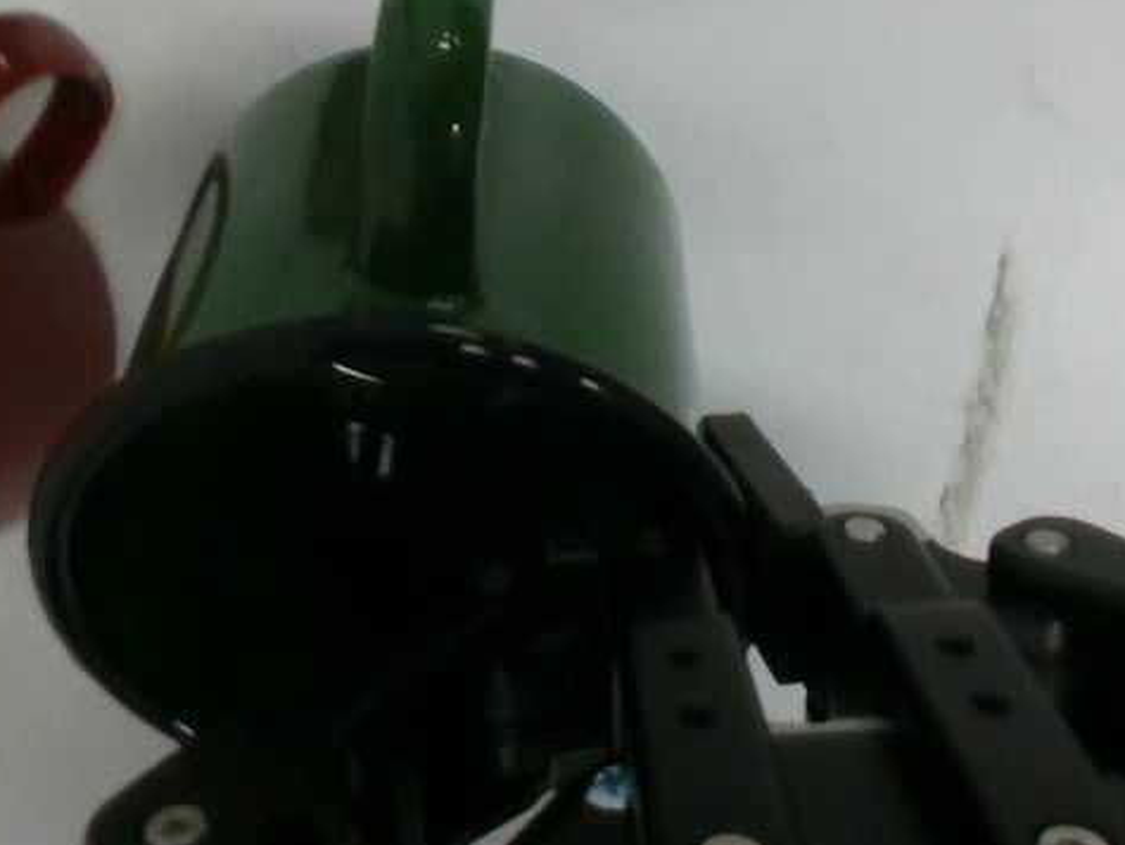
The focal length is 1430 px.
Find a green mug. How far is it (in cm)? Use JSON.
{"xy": [414, 342], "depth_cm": 14.7}
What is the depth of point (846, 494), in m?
0.268
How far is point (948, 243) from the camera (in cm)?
26.2
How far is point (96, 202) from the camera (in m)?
0.286
